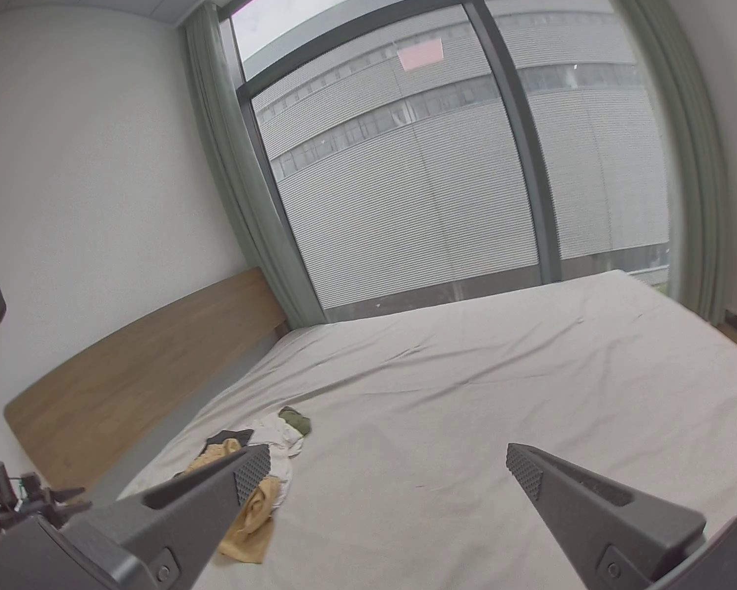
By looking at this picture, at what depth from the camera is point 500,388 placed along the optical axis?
58.0 cm

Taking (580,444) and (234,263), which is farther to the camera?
(234,263)

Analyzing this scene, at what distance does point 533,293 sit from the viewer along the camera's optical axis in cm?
104.4

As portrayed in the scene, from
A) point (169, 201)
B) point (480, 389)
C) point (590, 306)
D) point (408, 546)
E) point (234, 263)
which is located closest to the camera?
point (408, 546)

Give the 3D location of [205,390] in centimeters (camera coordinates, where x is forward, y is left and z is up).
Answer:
(106.5, 79.4, -44.1)

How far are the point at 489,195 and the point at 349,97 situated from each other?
0.955 m

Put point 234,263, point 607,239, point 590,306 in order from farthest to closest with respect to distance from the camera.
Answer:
point 234,263, point 607,239, point 590,306

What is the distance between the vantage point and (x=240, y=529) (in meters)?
0.366

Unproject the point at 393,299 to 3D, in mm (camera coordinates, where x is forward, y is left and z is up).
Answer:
(1537, -152, -28)

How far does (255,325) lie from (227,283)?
290 millimetres

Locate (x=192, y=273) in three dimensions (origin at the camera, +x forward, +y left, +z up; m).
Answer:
(1.212, 0.936, 0.127)

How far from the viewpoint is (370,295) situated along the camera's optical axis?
5.186 feet

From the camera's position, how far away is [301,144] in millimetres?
1433

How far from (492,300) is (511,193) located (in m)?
0.588

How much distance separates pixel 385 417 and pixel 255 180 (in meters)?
1.411

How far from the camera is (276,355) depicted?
1.314 meters

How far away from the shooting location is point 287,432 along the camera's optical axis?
640mm

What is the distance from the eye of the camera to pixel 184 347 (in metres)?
1.010

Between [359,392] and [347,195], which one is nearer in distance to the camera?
[359,392]

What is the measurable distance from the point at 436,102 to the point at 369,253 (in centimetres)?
91.5

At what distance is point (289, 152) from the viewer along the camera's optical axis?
57.83 inches

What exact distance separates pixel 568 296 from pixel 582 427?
713 mm

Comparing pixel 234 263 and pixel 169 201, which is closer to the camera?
pixel 169 201
